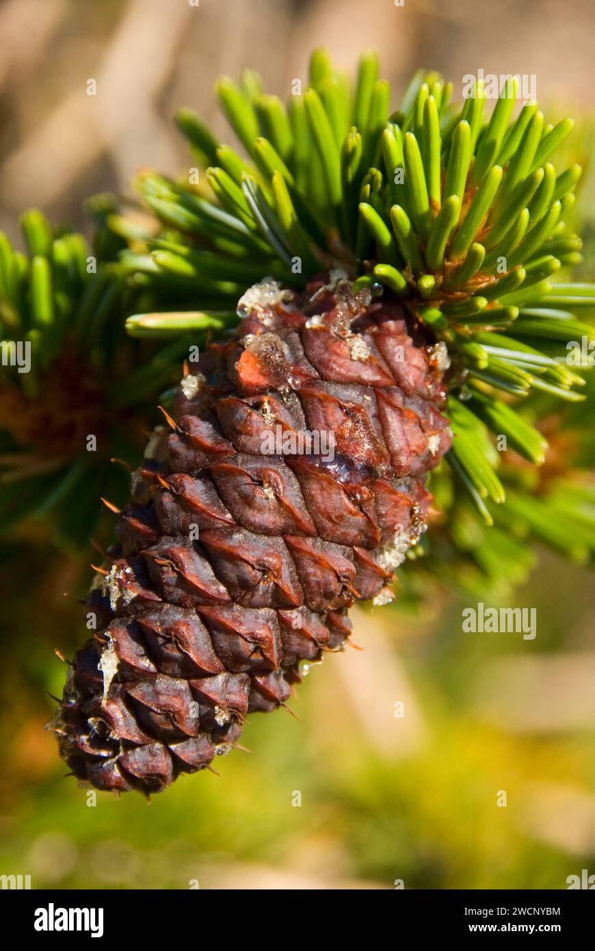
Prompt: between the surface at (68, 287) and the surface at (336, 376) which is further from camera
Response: The surface at (68, 287) is farther.

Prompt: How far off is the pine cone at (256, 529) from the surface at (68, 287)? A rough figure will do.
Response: It comes to 6cm.

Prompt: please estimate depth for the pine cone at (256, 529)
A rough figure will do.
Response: The depth is 13cm.

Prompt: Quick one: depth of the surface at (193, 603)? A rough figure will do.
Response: Maybe 13cm.

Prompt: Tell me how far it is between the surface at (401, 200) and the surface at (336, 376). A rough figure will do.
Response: approx 2cm

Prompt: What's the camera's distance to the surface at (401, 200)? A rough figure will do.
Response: 13cm, roughly.

